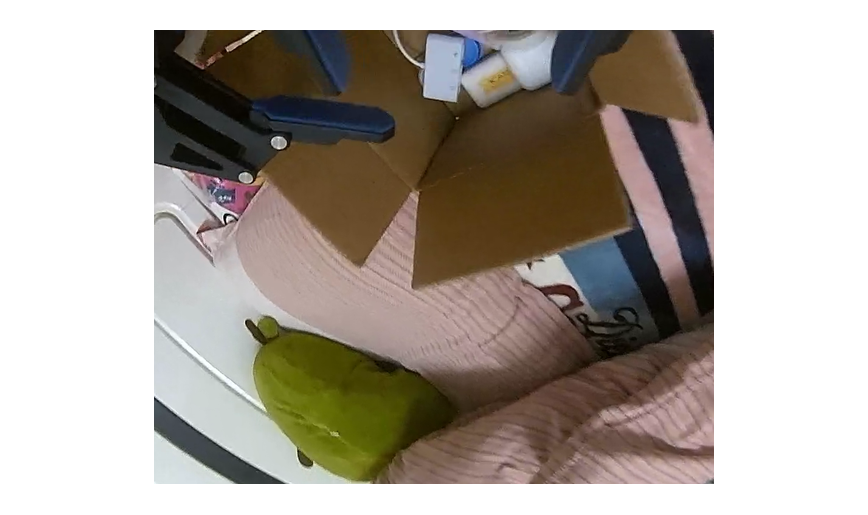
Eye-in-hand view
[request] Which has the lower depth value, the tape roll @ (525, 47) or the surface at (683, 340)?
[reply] tape roll @ (525, 47)
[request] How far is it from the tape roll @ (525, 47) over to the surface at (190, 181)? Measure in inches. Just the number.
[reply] 22.5
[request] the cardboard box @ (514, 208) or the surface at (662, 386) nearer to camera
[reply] cardboard box @ (514, 208)
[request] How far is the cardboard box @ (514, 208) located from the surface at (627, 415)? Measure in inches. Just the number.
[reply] 11.0
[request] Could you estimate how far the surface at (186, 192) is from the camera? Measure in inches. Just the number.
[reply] 21.2
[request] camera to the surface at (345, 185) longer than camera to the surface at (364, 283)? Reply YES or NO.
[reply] NO
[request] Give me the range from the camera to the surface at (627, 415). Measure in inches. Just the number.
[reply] 12.6
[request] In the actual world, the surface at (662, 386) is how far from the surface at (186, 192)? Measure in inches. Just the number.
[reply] 28.7
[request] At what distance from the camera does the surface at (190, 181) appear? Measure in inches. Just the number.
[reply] 20.7
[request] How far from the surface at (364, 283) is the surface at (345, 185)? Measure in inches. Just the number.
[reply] 7.6
